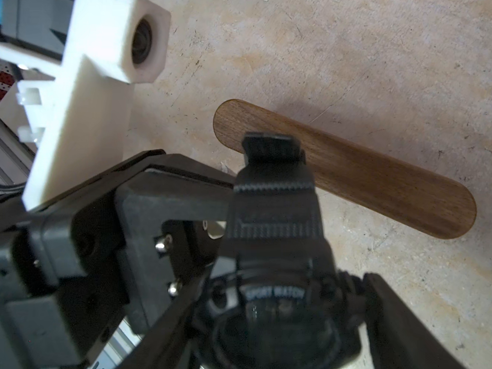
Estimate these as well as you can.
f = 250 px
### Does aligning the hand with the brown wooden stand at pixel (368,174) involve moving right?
yes

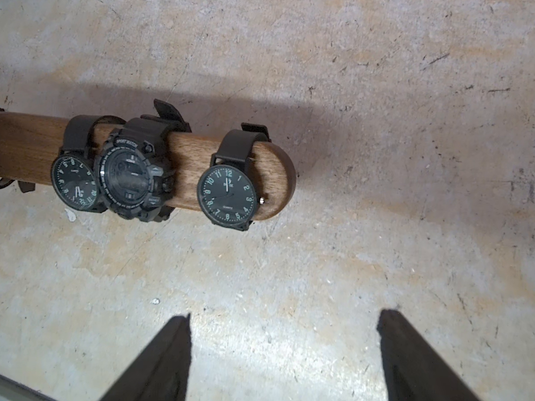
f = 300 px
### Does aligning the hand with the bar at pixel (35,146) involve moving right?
no

